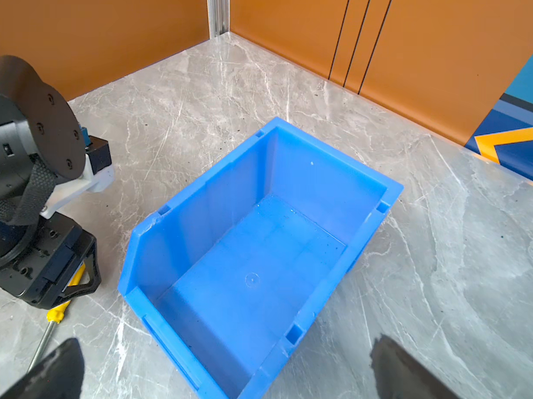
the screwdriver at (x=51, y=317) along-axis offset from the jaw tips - 15.3 centimetres
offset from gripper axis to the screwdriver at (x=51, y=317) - 18.2 centimetres to the left, then 16.5 centimetres down
